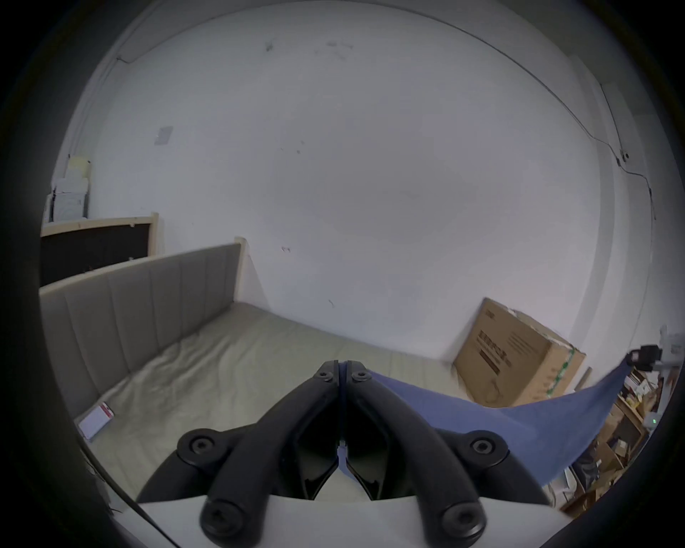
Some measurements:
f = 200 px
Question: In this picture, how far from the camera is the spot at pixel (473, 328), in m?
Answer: Approximately 1.104m.

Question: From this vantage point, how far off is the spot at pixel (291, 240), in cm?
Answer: I'd say 107.7cm.

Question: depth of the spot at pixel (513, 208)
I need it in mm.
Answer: Its depth is about 932mm.

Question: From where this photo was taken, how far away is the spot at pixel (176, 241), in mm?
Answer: It's 1108mm away.

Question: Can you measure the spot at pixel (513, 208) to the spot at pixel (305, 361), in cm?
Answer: About 147.7cm.

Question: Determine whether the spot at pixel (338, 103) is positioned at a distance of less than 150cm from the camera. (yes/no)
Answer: yes

